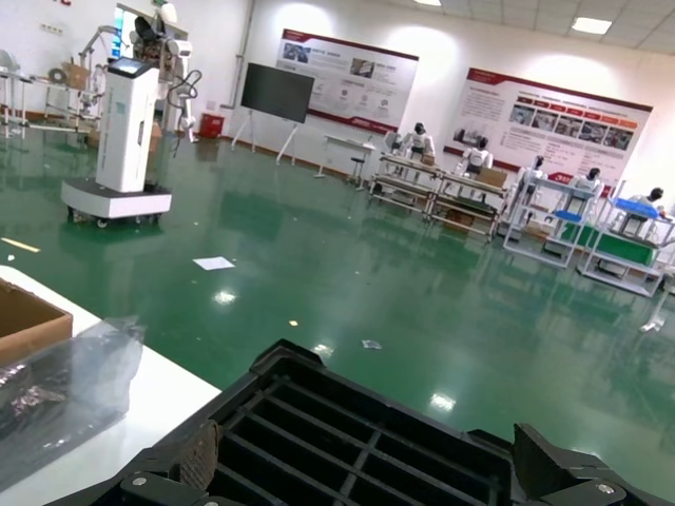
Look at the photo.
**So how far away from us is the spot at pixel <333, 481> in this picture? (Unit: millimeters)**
Approximately 427 millimeters.

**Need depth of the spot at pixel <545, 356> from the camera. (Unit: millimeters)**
Approximately 2957 millimeters.

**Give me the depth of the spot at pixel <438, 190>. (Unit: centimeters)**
Approximately 669.6 centimeters.

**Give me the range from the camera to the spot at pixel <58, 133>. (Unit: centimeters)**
Approximately 564.0 centimeters.

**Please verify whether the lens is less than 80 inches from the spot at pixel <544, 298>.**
No.

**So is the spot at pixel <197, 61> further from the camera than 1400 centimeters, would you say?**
No.

